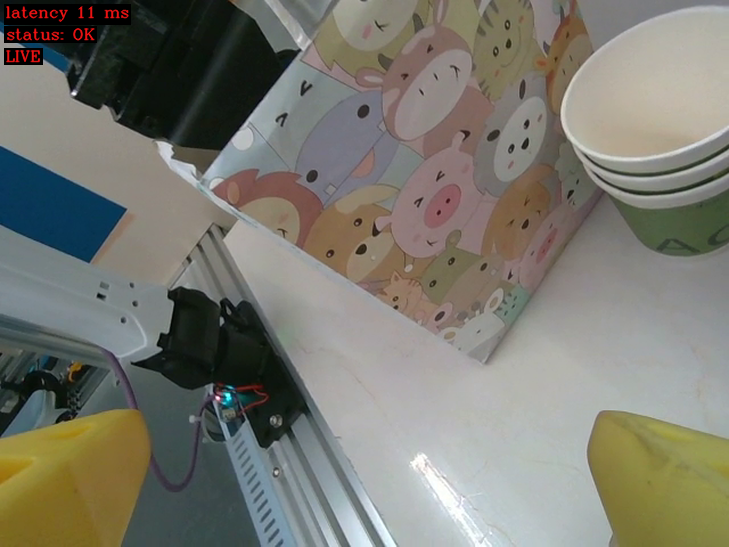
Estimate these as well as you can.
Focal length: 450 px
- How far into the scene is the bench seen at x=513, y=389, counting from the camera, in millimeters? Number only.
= 341
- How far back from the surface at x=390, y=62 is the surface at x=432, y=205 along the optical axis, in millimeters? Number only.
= 54
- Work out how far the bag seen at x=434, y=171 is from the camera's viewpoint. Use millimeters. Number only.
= 230
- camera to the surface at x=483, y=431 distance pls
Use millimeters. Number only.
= 342
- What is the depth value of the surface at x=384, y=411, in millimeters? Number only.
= 405
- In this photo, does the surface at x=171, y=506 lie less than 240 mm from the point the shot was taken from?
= no
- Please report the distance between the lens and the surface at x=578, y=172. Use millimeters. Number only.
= 309
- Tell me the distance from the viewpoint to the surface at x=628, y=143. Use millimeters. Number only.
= 264
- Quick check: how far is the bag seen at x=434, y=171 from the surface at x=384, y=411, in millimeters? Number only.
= 250
